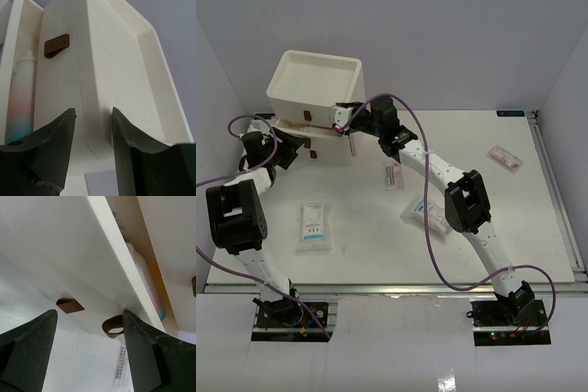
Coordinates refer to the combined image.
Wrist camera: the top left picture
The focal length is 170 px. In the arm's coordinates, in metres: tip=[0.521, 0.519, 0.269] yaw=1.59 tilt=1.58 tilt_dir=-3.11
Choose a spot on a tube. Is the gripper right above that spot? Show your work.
Tube: at (21, 101)
Going straight down, the gripper lands at: (92, 112)
Offset right in the picture ≈ -0.024 m
Offset up in the picture ≈ 0.038 m
Picture right, in the arm's axes = (cos(yaw), sin(yaw)) = (cos(1.59), sin(1.59)) = (-0.019, 1.000)
Picture up, in the arm's axes = (-sin(yaw), cos(yaw)) = (-1.000, -0.019)
Move = offset right × picture right + offset up × picture up = -0.024 × (-0.019, 1.000) + 0.038 × (-1.000, -0.019) = (-0.038, -0.025) m
Target = tip + move = (0.521, 0.519) + (-0.038, -0.025) = (0.483, 0.494) m
Length of the move = √((-0.038)² + (-0.025)²) = 0.045 m
Lined up (within 0.02 m)? 0.045 ≥ 0.02, so no
